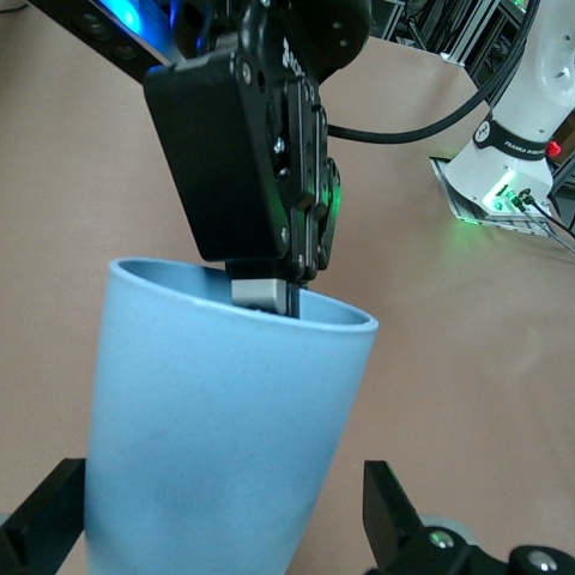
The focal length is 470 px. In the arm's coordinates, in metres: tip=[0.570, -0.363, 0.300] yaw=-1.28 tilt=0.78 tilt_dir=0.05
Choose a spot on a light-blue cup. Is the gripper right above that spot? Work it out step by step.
Light-blue cup: pixel (221, 407)
Where the gripper would land: (228, 468)
Offset right in the image ≈ -0.010 m
Offset up in the image ≈ 0.001 m
Image right, in the arm's axes = (cos(yaw), sin(yaw)) = (cos(-1.28), sin(-1.28)) = (0.287, -0.958)
Image up, in the arm's axes = (-sin(yaw), cos(yaw)) = (0.958, 0.287)
Move = offset right × image right + offset up × image up = -0.010 × (0.287, -0.958) + 0.001 × (0.958, 0.287) = (-0.002, 0.010) m
New position = tip + move = (0.570, -0.363) + (-0.002, 0.010) = (0.568, -0.353) m
Length of the move = √((-0.002)² + 0.010²) = 0.010 m
Lined up (within 0.02 m)? 0.010 < 0.02, so yes
